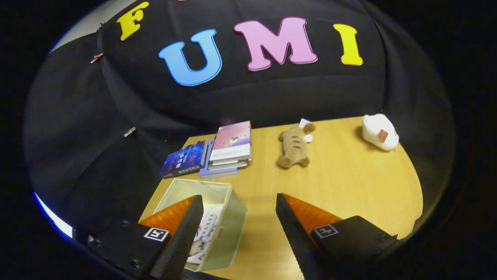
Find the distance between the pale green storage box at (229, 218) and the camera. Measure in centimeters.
30.4
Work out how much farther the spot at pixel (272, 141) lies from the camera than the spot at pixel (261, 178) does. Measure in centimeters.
17.5
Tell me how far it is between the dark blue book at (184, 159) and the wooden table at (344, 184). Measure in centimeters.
68.8
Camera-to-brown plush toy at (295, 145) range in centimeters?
54.4
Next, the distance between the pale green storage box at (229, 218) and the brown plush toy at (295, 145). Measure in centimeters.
37.5
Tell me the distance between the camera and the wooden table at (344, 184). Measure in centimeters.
40.1
